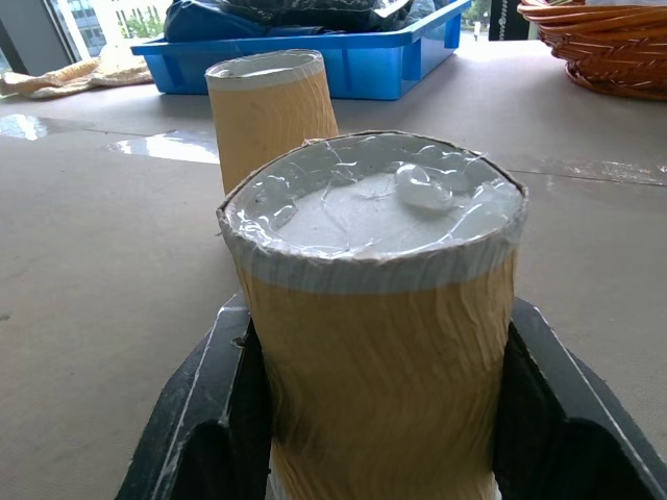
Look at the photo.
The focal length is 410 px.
The spot at [485, 447] to the spot at [345, 289], how far (millimeters)? Format: JSON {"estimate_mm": 42}
Which one is more distant from the lens: the spot at [345, 289] or the spot at [165, 171]? Format: JSON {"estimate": "spot at [165, 171]"}
What's the camera depth reading for the spot at [485, 447] (millimeters)? Format: JSON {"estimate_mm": 72}
What is the direct line distance between the spot at [165, 171] and the spot at [403, 44] (millimeters)? Format: JSON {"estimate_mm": 221}
Say how far the spot at [302, 161] is from the spot at [395, 44]. (Unit: millimeters) Format: JSON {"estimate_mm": 304}
